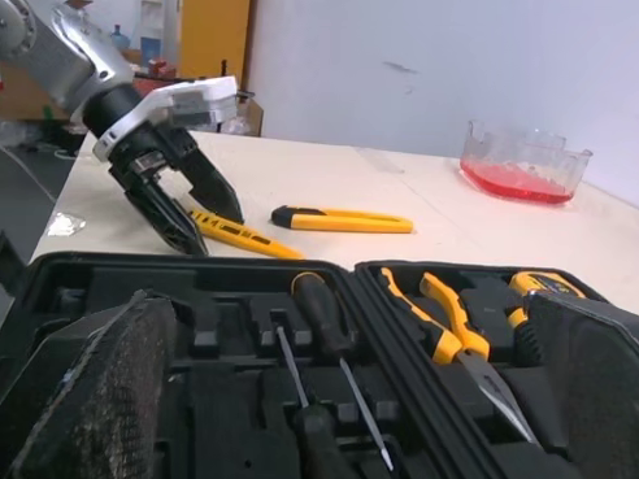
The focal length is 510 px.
- Depth of point (438,223) minus depth of point (508,358)?
A: 22 in
B: 10 in
- B: 10 in
- Depth of point (153,331) minus depth of point (48,392)? Roughly is fine.
- 1 in
- Depth of point (390,212) minus depth of point (405,403)?
A: 21 in
B: 9 in
C: 14 in
- C: 14 in
- From this vantage point, how far off is point (186,444)?
A: 8 in
B: 28 in
C: 15 in
D: 51 in
- A: 8 in
- What is the true 3D distance from point (508,358) to point (390,212)?
A: 21 in
B: 11 in
- B: 11 in
